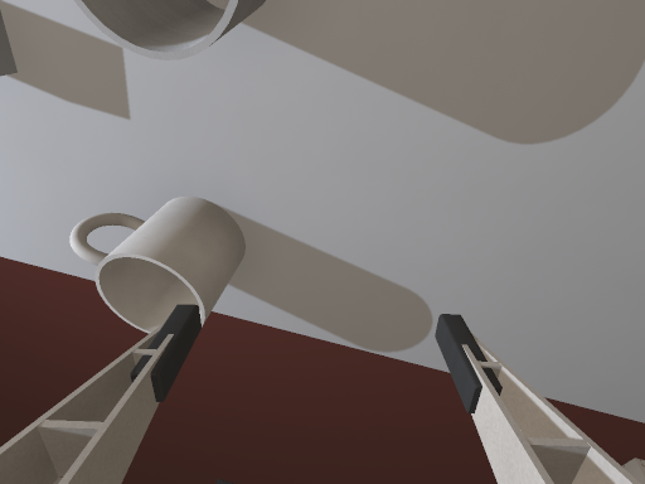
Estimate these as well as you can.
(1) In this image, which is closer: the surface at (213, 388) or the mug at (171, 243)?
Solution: The mug at (171, 243)
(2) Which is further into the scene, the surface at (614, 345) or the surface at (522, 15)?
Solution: The surface at (614, 345)
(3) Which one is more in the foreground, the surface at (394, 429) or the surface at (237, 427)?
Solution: The surface at (394, 429)
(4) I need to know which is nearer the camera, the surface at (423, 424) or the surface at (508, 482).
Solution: The surface at (508, 482)
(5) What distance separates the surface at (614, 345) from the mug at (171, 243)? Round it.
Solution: 35 cm
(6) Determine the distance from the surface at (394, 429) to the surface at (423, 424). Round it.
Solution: 18 cm
